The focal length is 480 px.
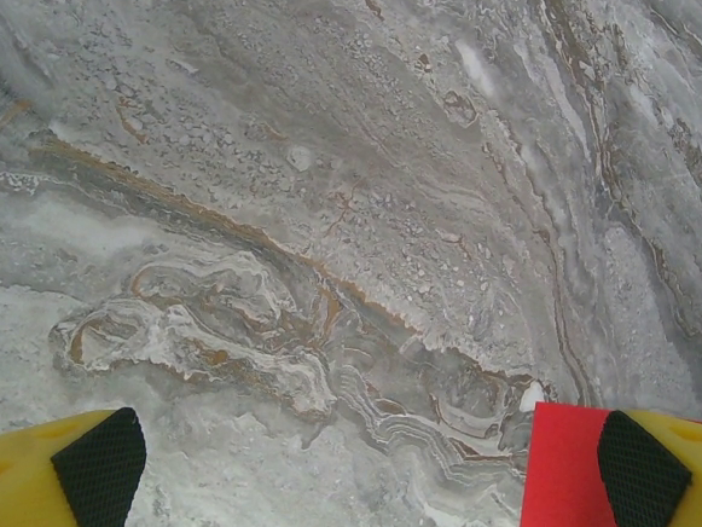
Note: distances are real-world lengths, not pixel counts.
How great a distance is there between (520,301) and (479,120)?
9.8 cm

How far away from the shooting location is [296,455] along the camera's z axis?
0.189 meters

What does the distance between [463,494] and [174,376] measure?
0.151 metres

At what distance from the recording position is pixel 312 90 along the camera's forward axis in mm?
198

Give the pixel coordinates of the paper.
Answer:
[560,475]

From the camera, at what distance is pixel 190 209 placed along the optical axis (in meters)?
0.173

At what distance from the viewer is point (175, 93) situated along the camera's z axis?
17.1 centimetres

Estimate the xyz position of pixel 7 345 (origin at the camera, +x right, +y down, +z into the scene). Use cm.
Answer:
(-10.4, 2.5, 14.6)

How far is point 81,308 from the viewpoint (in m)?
0.155

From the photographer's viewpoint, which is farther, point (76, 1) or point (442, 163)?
point (442, 163)

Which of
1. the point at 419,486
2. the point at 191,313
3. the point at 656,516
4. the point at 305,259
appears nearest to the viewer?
the point at 656,516

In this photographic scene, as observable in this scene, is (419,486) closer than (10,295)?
No

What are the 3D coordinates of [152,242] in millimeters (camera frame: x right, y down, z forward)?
(-69, -7, 166)

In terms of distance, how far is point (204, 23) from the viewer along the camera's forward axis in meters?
0.177

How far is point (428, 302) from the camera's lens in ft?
0.732

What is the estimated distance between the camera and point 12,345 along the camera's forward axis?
0.146m

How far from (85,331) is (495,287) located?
0.607ft

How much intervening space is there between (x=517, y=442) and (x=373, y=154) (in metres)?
0.168
